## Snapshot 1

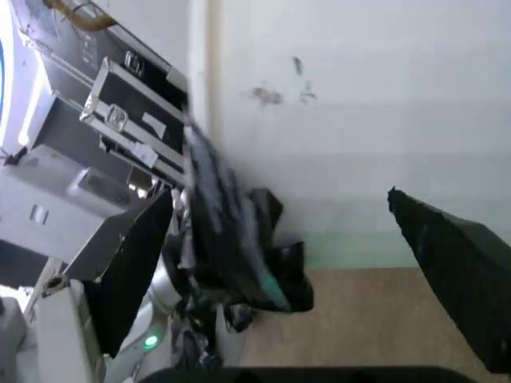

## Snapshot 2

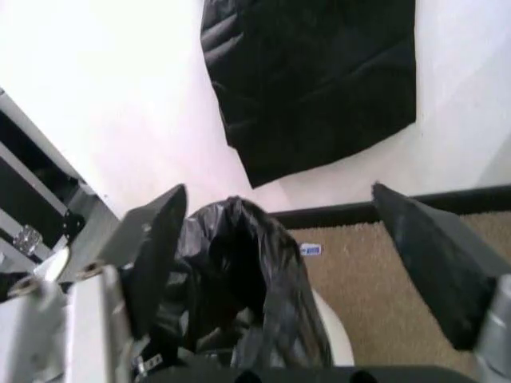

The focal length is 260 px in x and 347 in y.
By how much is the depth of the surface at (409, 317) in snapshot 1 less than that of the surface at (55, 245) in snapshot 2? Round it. 0.63 metres
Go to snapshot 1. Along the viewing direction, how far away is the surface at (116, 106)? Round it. 1.10 metres
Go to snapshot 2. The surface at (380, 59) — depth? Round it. 0.40 metres
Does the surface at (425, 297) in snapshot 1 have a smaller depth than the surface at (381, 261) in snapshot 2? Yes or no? yes
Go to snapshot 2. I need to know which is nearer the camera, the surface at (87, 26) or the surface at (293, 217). the surface at (87, 26)
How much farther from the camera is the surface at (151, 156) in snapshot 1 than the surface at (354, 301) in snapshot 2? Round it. 0.64 metres
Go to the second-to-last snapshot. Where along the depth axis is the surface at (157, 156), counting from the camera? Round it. 1.19 metres
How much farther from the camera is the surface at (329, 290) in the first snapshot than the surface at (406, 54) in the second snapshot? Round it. 0.26 metres
